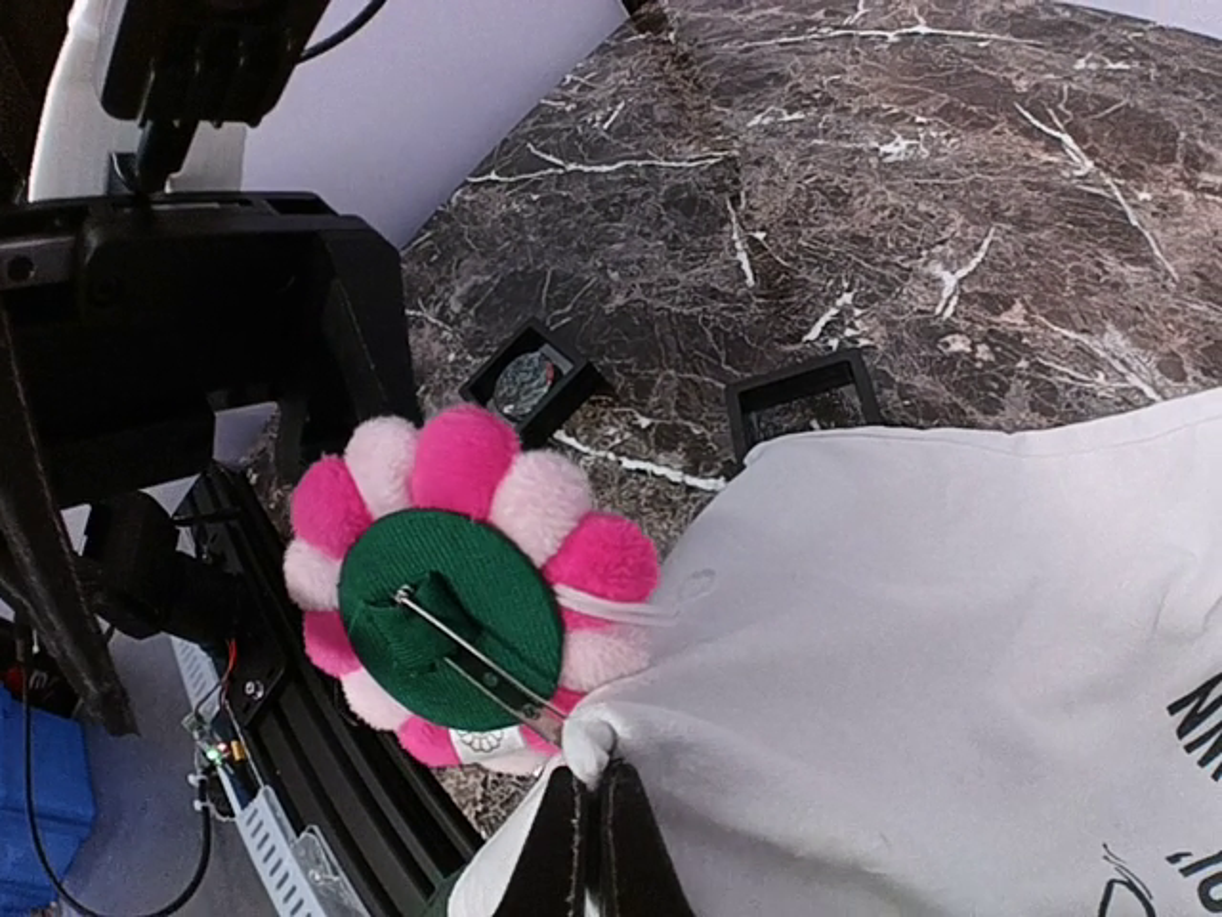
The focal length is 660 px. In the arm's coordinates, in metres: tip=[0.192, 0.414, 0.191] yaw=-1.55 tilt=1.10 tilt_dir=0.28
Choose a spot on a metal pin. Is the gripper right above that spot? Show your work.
Metal pin: pixel (499, 686)
Where the gripper would land: (796, 812)
Gap right in the image ≈ -0.014 m
Gap up in the image ≈ 0.017 m
Image right, in the arm's axes = (cos(yaw), sin(yaw)) = (cos(-1.55), sin(-1.55)) = (0.021, -1.000)
Image up, in the arm's axes = (-sin(yaw), cos(yaw)) = (1.000, 0.021)
Move = gap right · image right + gap up · image up = -0.014 · (0.021, -1.000) + 0.017 · (1.000, 0.021) = (0.017, 0.014) m
Target = tip + move = (0.192, 0.414) + (0.017, 0.014) = (0.209, 0.428) m
Distance to move = √(0.017² + 0.014²) = 0.022 m
Lined up (within 0.02 m)? 0.022 ≥ 0.02, so no
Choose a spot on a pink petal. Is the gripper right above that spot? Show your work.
Pink petal: pixel (468, 447)
Where the gripper would land: (796, 812)
Gap right in the image ≈ -0.005 m
Gap up in the image ≈ 0.047 m
Image right, in the arm's axes = (cos(yaw), sin(yaw)) = (cos(-1.55), sin(-1.55)) = (0.021, -1.000)
Image up, in the arm's axes = (-sin(yaw), cos(yaw)) = (1.000, 0.021)
Move = gap right · image right + gap up · image up = -0.005 · (0.021, -1.000) + 0.047 · (1.000, 0.021) = (0.047, 0.006) m
Target = tip + move = (0.192, 0.414) + (0.047, 0.006) = (0.239, 0.420) m
Distance to move = √(0.047² + 0.006²) = 0.047 m
Lined up (within 0.02 m)? 0.047 ≥ 0.02, so no
